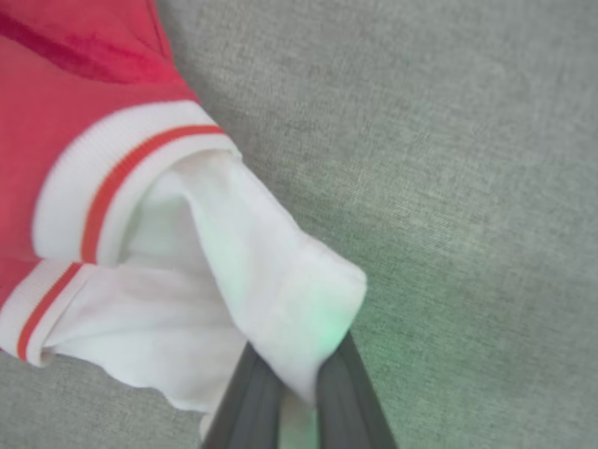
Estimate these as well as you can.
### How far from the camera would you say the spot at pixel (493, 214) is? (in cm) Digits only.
11

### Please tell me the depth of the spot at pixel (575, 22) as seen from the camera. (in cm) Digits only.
12

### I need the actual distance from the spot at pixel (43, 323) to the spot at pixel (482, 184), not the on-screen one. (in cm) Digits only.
16

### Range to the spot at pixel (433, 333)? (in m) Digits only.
0.11

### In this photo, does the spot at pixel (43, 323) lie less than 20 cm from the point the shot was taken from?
Yep

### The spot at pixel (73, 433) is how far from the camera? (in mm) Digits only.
114

